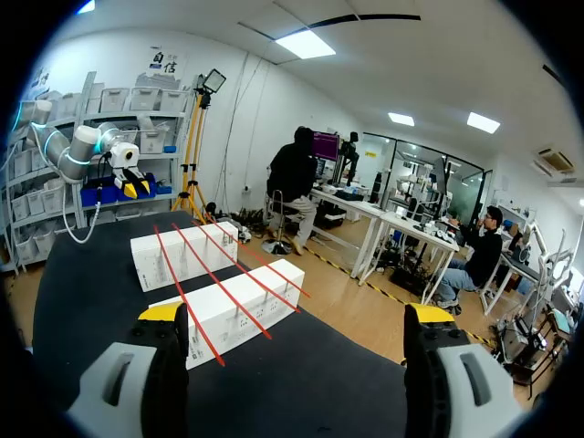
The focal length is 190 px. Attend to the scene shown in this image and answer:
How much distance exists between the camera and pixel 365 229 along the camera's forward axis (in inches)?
143.34

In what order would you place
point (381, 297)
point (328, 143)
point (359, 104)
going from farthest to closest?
point (359, 104) > point (328, 143) > point (381, 297)

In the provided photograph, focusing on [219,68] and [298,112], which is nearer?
[219,68]

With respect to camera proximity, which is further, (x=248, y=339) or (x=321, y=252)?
(x=321, y=252)

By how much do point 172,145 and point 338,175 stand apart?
252.8 cm

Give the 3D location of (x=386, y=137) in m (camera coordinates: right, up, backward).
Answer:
(2.698, 2.589, -4.932)

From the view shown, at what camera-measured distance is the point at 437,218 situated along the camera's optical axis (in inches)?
66.02

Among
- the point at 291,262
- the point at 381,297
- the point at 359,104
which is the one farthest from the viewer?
the point at 359,104

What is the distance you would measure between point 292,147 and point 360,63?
175.4 cm

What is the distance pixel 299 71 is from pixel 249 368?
3.762 metres

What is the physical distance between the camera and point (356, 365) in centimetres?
27.8

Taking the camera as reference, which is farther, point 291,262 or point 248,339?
point 291,262

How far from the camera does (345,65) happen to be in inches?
80.84

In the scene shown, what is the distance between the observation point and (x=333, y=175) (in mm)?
3152

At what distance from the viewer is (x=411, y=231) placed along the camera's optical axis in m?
1.416

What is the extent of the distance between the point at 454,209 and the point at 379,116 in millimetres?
3399

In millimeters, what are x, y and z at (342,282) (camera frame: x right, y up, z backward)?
(461, -594, -1837)

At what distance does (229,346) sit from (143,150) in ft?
5.984

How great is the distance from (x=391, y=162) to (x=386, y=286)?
441.6 centimetres

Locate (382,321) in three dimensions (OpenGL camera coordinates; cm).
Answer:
(72.6, -83.0, -135.5)

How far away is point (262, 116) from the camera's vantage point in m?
2.688

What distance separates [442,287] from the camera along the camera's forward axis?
157.8 centimetres

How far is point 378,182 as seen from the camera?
15.255 ft
